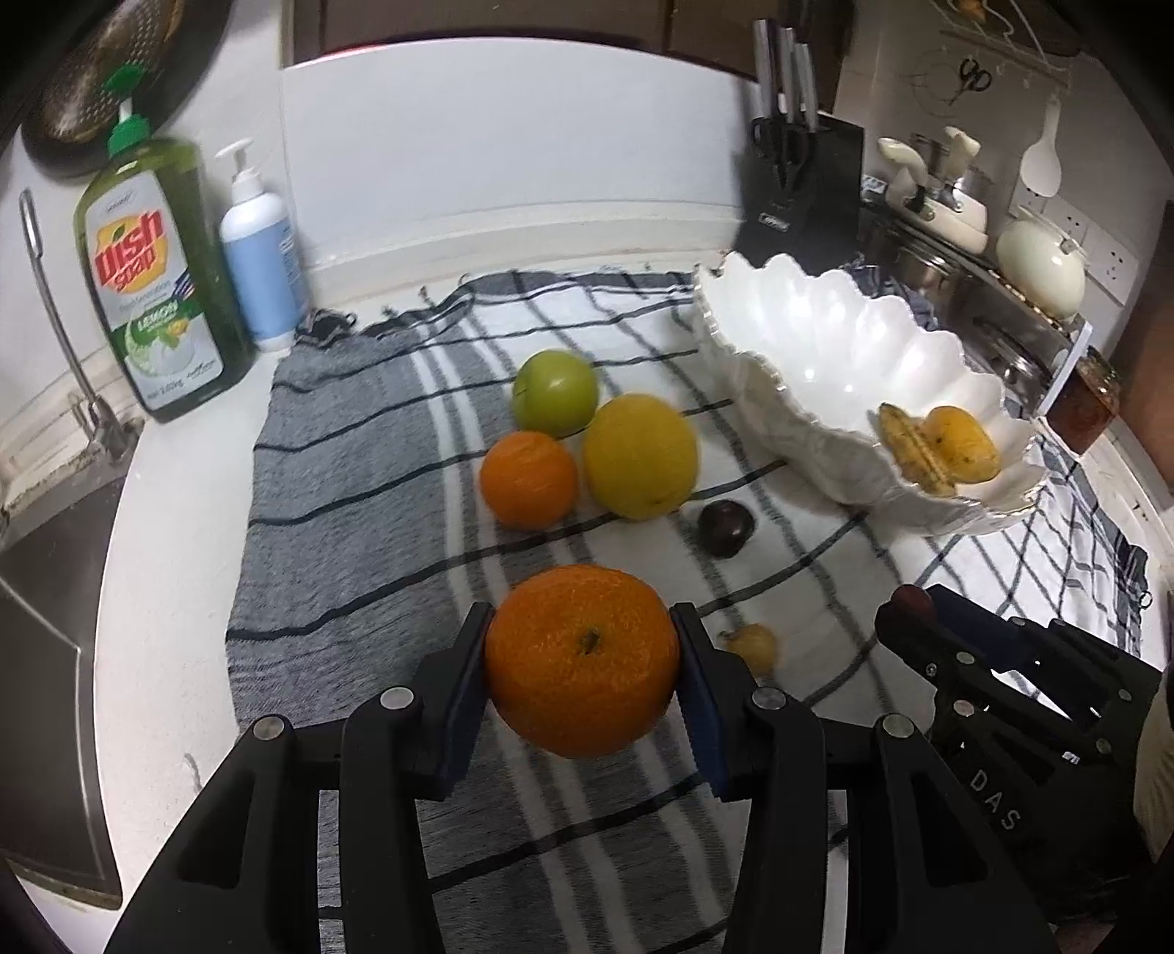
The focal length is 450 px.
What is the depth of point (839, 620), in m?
0.19
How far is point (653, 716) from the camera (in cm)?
9.1
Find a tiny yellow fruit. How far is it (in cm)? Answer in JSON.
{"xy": [756, 646], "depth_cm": 16.1}
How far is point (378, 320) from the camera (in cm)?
33.7
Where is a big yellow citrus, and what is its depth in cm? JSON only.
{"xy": [640, 456], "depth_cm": 18.8}
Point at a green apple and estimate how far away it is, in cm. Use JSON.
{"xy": [556, 391], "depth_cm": 22.4}
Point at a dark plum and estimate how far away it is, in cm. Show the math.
Pixel: (725, 523)
Endpoints: (706, 550), (740, 504)
Span in the image = sqrt((740 - 706)^2 + (550 - 504)^2) = 57 px
True span: about 2.7 cm
Depth = focal length * true span / span in the image = 450 * 2.7 / 57 = 21.3 cm
